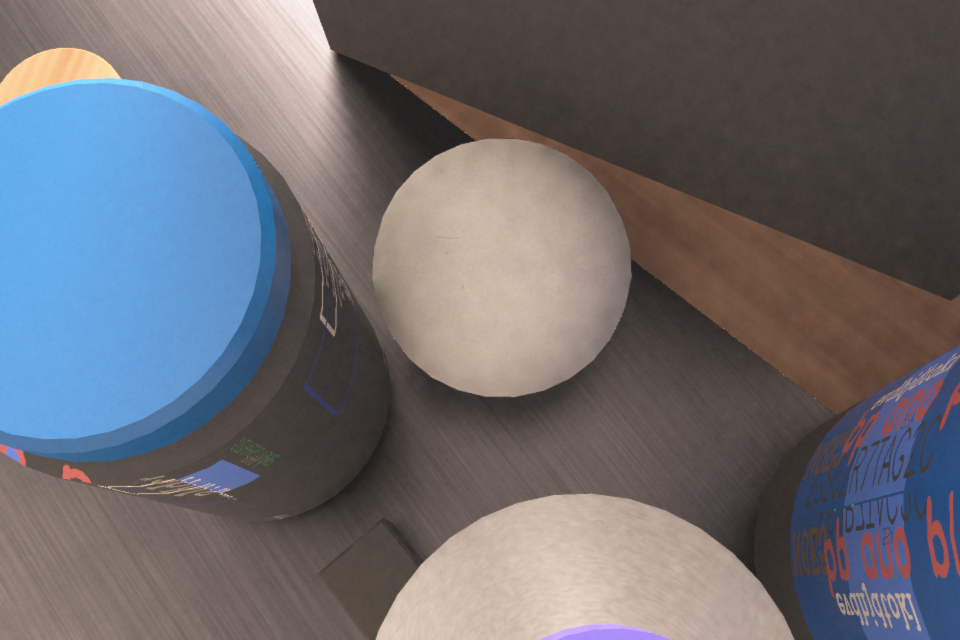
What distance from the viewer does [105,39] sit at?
32.7cm

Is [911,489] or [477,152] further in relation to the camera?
[477,152]

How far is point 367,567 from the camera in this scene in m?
0.260

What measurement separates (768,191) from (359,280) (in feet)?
0.390

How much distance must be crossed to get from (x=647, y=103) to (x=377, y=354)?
3.75 inches

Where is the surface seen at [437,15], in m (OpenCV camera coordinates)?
(-0.011, -0.080, 0.270)

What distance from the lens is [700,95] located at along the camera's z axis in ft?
0.816

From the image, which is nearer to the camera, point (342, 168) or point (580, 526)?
point (580, 526)

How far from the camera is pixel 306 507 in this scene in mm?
274

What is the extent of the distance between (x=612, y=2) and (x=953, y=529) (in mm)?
135

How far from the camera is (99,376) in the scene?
16.4cm

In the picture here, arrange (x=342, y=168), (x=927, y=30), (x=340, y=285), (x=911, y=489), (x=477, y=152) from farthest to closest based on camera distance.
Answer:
(x=342, y=168), (x=477, y=152), (x=340, y=285), (x=927, y=30), (x=911, y=489)

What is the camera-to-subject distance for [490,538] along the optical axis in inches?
5.73

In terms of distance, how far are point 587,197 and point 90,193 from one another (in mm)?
117

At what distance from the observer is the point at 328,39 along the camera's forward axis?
315 mm

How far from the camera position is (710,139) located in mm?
267

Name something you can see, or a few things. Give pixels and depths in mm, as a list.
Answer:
- ball (501,267): 233 mm

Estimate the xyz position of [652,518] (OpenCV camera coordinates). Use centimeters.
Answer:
(2.5, 2.9, 14.8)
